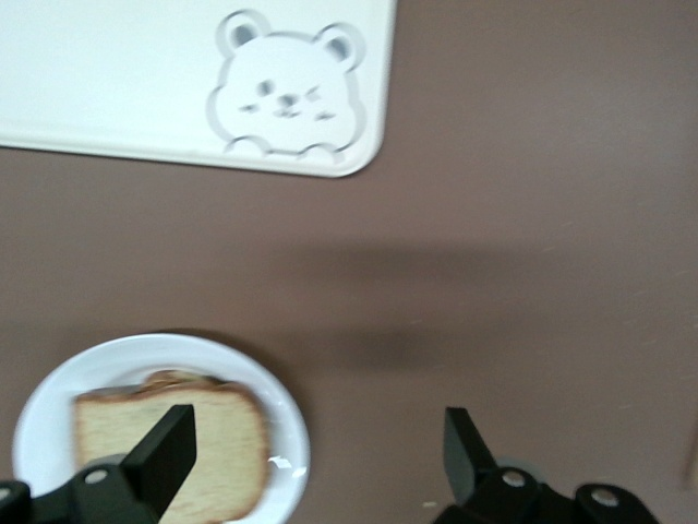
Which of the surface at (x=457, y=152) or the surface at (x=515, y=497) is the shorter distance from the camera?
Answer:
surface at (x=515, y=497)
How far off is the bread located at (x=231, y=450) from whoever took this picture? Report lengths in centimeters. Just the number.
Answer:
33.0
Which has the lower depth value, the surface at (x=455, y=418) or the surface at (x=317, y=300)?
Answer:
surface at (x=455, y=418)
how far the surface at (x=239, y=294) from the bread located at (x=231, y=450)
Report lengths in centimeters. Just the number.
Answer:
12.4
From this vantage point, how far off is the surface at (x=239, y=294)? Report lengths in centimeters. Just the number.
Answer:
35.6
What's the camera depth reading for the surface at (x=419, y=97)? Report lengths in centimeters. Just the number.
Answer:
33.8
